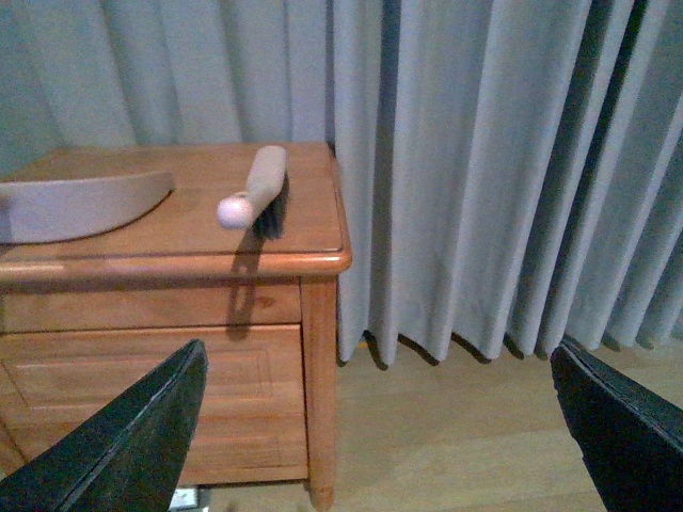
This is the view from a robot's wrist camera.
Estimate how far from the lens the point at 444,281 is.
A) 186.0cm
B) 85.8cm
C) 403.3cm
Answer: B
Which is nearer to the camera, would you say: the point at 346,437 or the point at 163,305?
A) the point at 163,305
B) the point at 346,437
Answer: A
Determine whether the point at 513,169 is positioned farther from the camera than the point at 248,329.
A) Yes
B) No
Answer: A
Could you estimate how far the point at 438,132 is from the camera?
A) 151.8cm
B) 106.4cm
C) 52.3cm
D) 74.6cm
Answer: D
